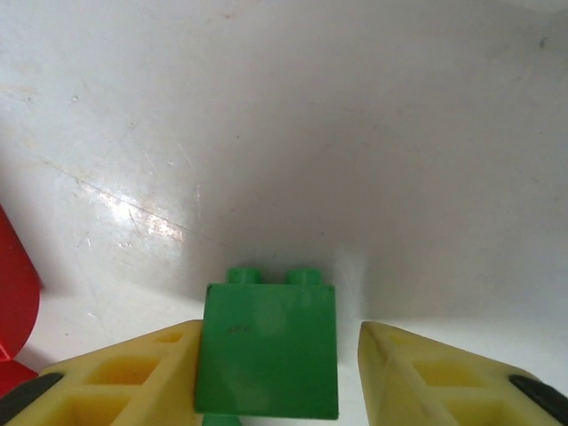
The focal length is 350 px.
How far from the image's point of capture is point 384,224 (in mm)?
89

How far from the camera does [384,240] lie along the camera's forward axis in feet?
0.298

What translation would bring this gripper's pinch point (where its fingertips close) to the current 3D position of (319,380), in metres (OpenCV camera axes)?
(0.007, 0.006, -0.012)

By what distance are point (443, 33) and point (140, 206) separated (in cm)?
8.1

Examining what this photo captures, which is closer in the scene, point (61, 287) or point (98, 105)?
point (98, 105)

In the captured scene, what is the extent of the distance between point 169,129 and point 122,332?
0.222 ft

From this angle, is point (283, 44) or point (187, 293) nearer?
point (283, 44)

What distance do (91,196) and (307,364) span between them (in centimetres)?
7.0

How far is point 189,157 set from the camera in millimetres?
86

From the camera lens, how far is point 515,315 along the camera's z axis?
97mm

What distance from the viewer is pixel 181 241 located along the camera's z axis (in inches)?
3.74

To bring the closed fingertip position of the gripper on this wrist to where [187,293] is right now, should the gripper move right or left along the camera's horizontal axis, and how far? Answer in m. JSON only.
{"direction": "left", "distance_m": 0.029}

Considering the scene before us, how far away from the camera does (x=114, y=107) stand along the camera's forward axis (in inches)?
3.23

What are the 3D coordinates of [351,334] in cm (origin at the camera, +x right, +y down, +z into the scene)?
(2.1, 3.6, 10.3)

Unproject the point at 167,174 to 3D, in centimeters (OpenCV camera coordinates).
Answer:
(-2.9, -1.0, 8.8)

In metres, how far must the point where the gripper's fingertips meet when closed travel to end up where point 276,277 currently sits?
0.016

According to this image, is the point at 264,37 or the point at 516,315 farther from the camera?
the point at 516,315

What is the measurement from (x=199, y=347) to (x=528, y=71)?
0.094 m

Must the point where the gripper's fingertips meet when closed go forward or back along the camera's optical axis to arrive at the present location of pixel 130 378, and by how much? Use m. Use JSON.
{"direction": "back", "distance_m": 0.020}

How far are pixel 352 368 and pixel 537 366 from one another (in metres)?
0.055

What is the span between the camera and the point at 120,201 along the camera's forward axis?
9.2cm

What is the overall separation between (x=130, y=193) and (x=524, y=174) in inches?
3.82

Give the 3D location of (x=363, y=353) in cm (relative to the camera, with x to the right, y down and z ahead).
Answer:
(2.1, 3.6, 9.0)

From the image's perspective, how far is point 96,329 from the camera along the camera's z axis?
110 mm

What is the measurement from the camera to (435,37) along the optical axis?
0.072 metres
